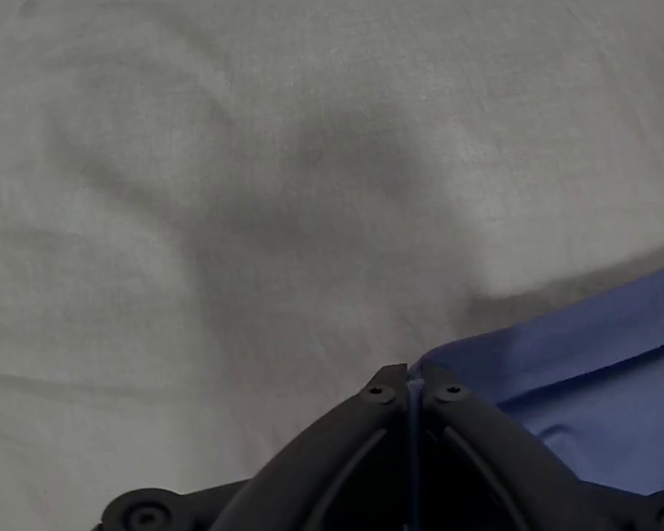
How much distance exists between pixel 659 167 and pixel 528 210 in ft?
0.259

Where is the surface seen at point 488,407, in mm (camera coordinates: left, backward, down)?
(-35, -79, 34)

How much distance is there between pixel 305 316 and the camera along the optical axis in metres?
0.144

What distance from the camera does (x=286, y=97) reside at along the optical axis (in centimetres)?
17.1

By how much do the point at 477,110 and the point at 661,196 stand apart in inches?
3.91

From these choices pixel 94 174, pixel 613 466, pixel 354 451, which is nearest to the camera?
pixel 354 451

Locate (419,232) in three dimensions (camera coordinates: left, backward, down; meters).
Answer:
(-0.034, -0.143, -0.012)

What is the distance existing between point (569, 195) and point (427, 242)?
0.066 meters

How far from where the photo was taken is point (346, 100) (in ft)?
0.538

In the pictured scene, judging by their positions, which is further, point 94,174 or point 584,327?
point 94,174

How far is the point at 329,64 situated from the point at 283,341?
13.4cm

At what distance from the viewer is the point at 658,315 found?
108mm

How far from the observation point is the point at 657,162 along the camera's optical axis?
0.418ft

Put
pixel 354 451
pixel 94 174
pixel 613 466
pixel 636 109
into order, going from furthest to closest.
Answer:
pixel 94 174 > pixel 636 109 > pixel 613 466 > pixel 354 451

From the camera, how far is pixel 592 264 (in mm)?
126

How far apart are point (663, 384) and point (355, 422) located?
0.126m

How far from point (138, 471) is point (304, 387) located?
0.304 feet

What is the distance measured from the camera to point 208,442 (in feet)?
0.462

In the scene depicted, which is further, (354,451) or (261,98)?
(261,98)

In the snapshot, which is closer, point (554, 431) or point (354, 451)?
point (354, 451)

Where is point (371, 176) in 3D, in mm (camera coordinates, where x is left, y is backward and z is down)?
(-16, -152, -37)

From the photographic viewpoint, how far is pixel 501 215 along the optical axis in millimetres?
138

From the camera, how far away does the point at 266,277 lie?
151 millimetres
